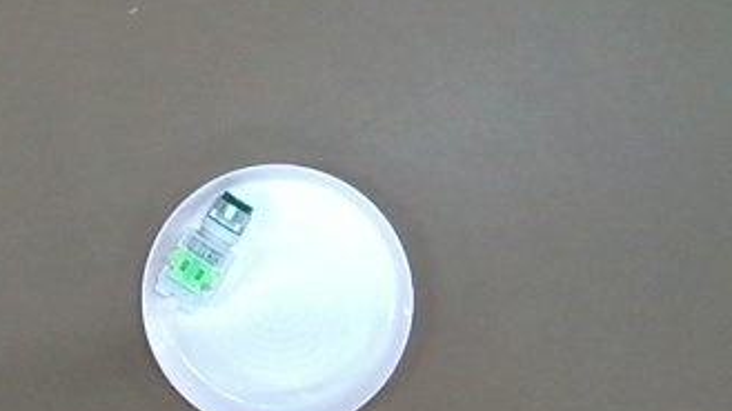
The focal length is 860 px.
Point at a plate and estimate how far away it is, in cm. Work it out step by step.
Location: (297, 341)
Edges: (143, 299), (412, 299)
Size in the image = 412 - 143 = 269 px
True size: about 18.4 cm
Distance from the camera = focal length * true size / size in the image = 860 * 18.4 / 269 = 58.8 cm
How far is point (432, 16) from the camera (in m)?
0.579
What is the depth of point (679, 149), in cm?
57.6
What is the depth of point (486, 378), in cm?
59.9
